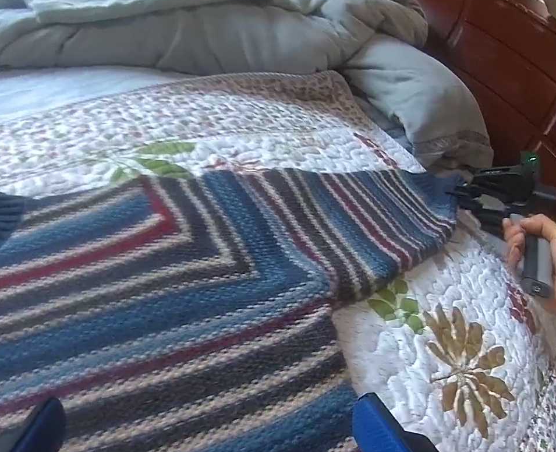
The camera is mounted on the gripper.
Query: From where this photo was taken, how far away is the quilt at column 470, row 307? In meters, please.
Result: 0.358 metres
Query: Compute the depth of the duvet at column 151, row 21 in camera coordinates. In meters, please.
Result: 0.541 metres
Query: Tell which is farther away: the spot at column 246, row 177 or the spot at column 171, row 442.
Result: the spot at column 246, row 177
Query: what is distance of the spot at column 147, row 340 to the camera
In meters, please.
Result: 0.194 metres
